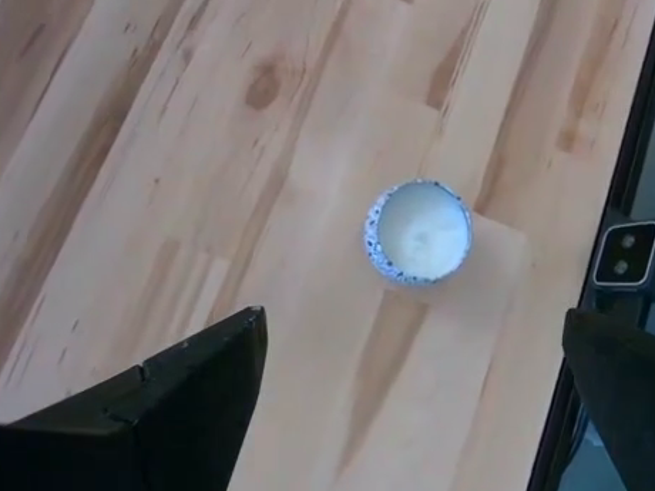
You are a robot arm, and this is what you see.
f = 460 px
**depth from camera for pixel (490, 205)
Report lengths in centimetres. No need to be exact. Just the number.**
31

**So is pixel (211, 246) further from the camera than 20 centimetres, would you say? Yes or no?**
yes

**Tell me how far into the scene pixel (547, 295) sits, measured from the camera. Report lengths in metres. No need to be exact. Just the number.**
0.31

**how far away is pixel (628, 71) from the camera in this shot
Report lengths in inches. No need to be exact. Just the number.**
13

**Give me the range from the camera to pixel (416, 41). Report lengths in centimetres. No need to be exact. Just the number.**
32

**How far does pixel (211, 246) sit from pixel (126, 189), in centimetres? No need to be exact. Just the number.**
6

